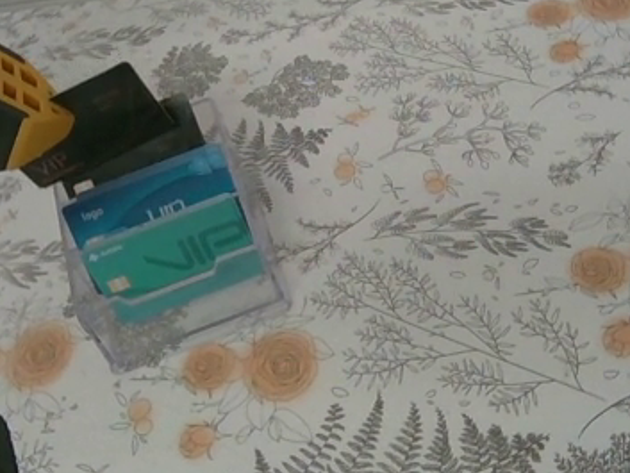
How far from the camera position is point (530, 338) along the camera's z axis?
359 mm

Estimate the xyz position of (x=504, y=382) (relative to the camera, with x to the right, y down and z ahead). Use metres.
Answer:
(0.094, 0.072, 0.350)

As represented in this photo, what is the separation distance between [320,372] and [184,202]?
0.120 meters

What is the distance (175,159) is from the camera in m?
0.394

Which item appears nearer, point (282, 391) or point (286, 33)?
point (282, 391)

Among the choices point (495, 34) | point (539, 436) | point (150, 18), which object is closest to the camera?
point (539, 436)

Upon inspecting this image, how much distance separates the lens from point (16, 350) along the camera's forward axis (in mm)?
425

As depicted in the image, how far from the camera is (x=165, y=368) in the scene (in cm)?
39.7

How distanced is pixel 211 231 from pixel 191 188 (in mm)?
28

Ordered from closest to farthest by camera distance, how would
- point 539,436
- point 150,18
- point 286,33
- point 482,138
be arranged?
point 539,436 → point 482,138 → point 286,33 → point 150,18

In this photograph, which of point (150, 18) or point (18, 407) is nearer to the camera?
point (18, 407)

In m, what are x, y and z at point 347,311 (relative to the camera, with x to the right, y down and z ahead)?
(0.018, 0.041, 0.390)

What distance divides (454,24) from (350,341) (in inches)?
9.74

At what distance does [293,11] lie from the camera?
534mm

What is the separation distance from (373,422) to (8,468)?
274 millimetres

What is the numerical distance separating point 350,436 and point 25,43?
43.6 cm

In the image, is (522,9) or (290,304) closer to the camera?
(290,304)

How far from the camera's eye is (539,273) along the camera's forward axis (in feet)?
1.235

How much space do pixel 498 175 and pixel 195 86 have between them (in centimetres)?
23.2

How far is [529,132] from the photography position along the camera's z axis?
1.397 ft

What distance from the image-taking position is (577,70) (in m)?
0.443

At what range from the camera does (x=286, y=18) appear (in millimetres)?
531

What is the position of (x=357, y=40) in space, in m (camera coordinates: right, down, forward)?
(0.031, -0.143, 0.502)
